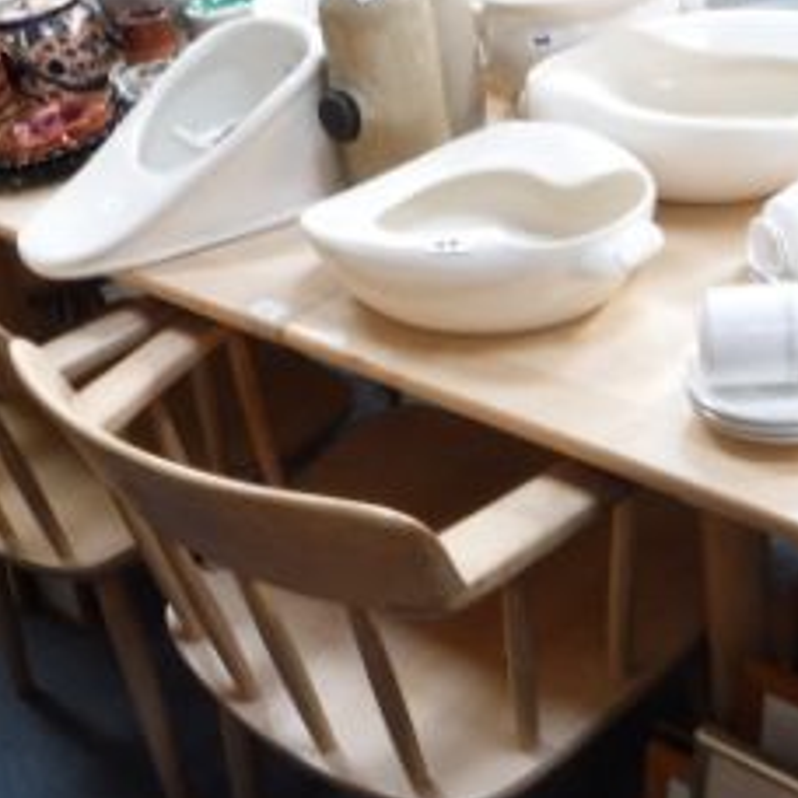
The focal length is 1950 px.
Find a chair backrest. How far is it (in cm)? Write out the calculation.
Location: (257, 537)
Edge pixels: (15, 341), (425, 768)
Span in pixels = sqrt((425 - 15)^2 + (768 - 341)^2) = 592 px
Real span: about 42.8 cm
Distance from the camera = focal length * real span / span in pixels = 1950 * 42.8 / 592 = 141.0 cm
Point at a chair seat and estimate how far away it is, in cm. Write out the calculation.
Location: (470, 635)
Edge pixels: (215, 694), (698, 561)
Span in pixels = sqrt((698 - 215)^2 + (694 - 561)^2) = 501 px
Real span: about 44.3 cm
Distance from the camera = focal length * real span / span in pixels = 1950 * 44.3 / 501 = 172.4 cm
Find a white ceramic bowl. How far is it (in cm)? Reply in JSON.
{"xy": [726, 96], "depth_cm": 180.2}
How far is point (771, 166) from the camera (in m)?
1.642
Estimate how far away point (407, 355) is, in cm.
160.1
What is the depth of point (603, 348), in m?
1.560
